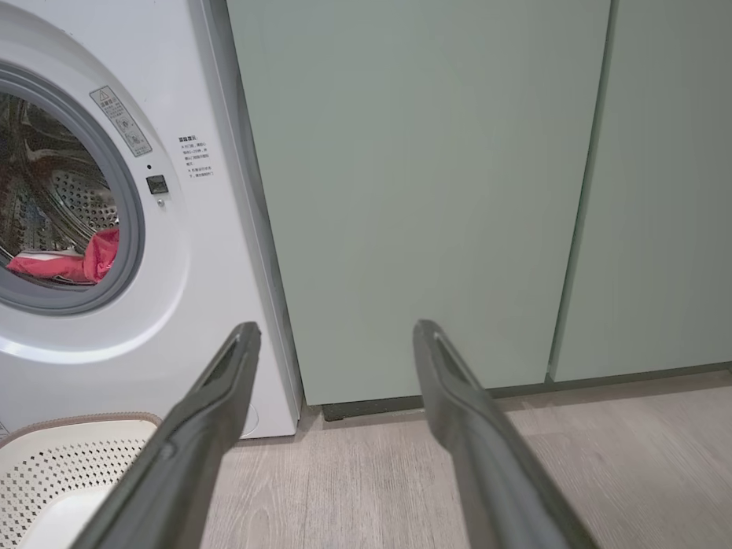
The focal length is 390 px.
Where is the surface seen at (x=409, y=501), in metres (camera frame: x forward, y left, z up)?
(0.594, -0.070, -0.363)

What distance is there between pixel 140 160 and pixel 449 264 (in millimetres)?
442

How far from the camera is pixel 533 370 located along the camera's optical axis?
683 millimetres

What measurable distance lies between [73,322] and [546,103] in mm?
747

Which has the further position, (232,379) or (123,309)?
(123,309)

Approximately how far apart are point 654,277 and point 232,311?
0.647 meters

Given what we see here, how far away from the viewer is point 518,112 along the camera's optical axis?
498 millimetres

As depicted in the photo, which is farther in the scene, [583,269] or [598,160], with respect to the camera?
[583,269]

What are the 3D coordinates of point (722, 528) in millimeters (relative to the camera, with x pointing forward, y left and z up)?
(527, -505, -357)

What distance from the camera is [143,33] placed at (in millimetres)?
409

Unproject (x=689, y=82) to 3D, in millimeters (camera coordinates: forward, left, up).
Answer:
(500, -393, 233)

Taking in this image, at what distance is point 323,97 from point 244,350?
43.7 cm

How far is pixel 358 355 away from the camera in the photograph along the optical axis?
2.082 feet

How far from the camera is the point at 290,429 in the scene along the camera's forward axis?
0.687m

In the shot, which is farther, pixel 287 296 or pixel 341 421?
pixel 341 421

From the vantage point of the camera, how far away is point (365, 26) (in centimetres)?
44.1

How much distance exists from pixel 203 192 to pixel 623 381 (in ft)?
2.774

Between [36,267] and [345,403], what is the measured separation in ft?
1.899

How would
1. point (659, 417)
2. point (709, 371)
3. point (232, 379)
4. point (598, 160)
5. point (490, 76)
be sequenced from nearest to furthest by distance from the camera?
point (232, 379)
point (490, 76)
point (598, 160)
point (659, 417)
point (709, 371)

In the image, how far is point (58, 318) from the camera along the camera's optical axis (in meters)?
0.570

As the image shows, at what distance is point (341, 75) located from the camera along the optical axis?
460mm

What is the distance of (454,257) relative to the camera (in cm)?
57.5

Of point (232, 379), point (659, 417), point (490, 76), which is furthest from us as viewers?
point (659, 417)
